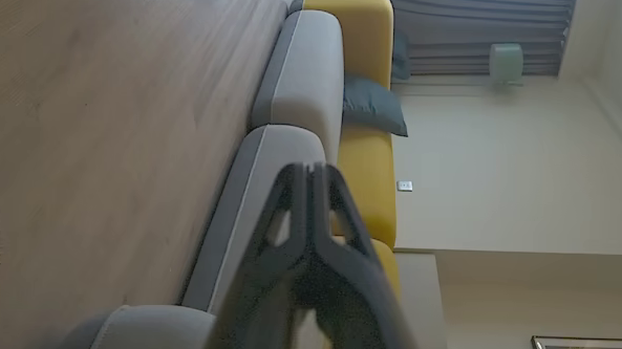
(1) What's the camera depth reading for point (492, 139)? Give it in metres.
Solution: 3.49
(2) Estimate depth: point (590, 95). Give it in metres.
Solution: 3.93
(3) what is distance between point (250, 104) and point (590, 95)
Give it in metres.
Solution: 3.08
